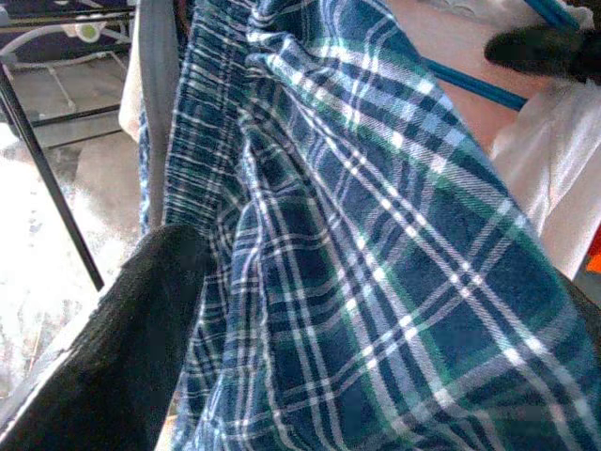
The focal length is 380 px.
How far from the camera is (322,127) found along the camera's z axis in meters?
0.110

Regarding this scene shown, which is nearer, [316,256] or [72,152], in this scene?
[316,256]

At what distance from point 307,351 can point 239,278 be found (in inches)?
1.23

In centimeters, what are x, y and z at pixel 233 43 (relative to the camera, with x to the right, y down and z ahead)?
(-2.7, -6.9, 14.3)

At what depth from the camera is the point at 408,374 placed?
0.076 m

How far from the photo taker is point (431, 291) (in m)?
0.075

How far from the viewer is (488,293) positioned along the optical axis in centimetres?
6.6

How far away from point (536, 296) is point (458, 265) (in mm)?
14

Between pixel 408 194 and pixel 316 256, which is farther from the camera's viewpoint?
pixel 316 256

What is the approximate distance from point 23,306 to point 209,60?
0.886 metres

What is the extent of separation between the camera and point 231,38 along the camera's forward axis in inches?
5.63

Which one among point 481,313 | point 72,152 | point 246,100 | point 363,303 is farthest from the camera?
point 72,152

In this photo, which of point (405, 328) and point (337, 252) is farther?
point (337, 252)

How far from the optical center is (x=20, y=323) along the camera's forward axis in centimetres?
77.2

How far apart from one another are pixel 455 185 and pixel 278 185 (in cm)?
6.3

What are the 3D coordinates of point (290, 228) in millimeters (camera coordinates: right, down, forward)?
(-4, 1, 113)

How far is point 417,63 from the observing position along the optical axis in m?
0.085

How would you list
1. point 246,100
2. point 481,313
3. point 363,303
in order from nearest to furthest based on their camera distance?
point 481,313, point 363,303, point 246,100

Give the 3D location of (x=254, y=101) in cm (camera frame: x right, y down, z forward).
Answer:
(-1.9, -4.7, 14.3)

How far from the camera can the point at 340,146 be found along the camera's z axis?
105mm

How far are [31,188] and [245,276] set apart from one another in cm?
111.7

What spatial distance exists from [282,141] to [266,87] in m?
0.023

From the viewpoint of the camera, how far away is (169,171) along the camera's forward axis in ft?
0.500
